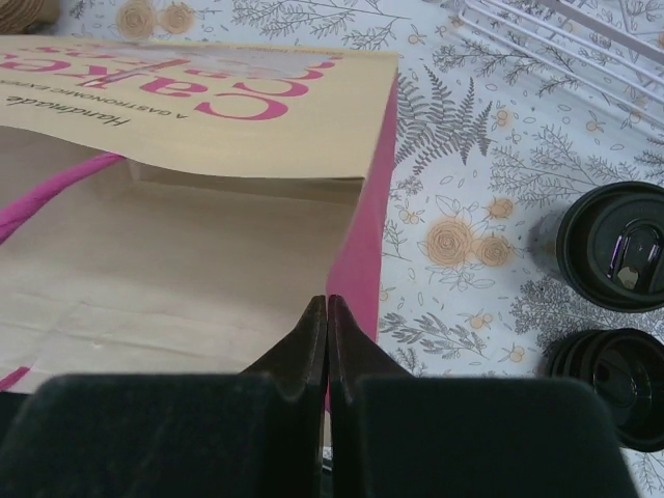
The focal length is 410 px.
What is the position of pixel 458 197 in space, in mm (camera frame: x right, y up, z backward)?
(115, 51, -372)

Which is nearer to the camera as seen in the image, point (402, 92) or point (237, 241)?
point (237, 241)

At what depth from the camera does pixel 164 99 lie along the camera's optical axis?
0.139 metres

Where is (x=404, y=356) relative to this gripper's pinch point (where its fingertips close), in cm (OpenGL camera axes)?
(6.9, -7.7, -23.3)

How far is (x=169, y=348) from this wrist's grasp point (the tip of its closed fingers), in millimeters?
81

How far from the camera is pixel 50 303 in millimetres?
192

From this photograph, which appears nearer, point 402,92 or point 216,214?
point 216,214

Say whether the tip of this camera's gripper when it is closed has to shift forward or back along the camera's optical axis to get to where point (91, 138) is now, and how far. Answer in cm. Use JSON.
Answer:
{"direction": "back", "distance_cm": 3.5}

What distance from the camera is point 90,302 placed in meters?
0.195

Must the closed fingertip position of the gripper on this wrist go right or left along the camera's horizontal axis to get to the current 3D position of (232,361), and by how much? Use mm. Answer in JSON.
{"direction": "left", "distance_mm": 42}

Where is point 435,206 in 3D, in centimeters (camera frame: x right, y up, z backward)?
(9.4, 4.3, -37.4)

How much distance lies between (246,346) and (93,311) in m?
0.076

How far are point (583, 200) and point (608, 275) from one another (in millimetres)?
52

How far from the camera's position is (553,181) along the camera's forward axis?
0.364m

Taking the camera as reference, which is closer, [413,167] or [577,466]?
[577,466]

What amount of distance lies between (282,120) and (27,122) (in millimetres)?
75

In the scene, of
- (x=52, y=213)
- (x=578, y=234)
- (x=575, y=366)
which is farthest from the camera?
(x=575, y=366)

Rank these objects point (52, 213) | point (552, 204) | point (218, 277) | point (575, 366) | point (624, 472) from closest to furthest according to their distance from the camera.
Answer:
point (624, 472)
point (218, 277)
point (52, 213)
point (575, 366)
point (552, 204)

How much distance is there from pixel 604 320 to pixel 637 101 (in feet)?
0.643

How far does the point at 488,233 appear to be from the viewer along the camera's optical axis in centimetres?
37.1

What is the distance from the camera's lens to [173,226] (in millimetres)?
250

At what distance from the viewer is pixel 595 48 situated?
0.356 metres

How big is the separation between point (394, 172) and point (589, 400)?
0.356m

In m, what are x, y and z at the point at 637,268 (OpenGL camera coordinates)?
(0.198, -0.009, -0.262)

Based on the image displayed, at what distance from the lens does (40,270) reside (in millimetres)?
208

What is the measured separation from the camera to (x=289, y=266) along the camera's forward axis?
23.4 cm

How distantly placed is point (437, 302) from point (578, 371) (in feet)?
0.403
